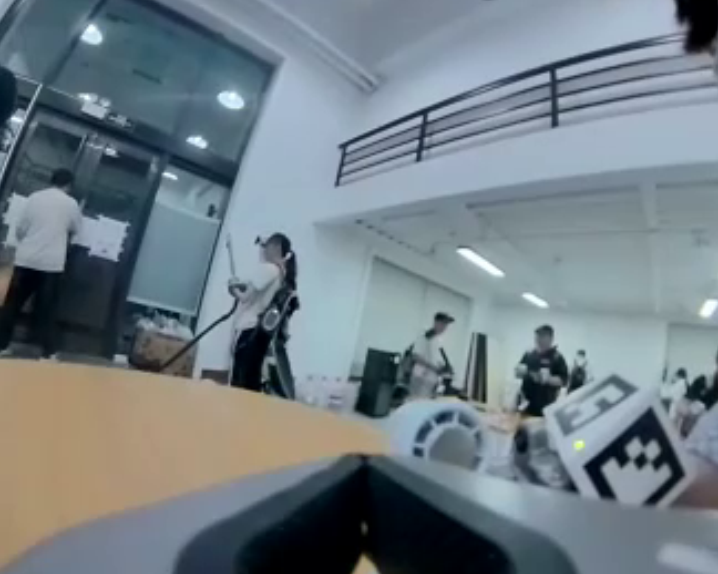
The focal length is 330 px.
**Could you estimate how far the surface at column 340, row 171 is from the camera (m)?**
3.05 m.

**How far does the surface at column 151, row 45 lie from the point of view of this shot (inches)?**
82 in.

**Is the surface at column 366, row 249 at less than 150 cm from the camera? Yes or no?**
No.

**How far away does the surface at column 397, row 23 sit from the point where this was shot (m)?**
2.50 m.

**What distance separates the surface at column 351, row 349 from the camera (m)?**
3.23 m.

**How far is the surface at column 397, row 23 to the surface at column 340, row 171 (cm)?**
144 cm.

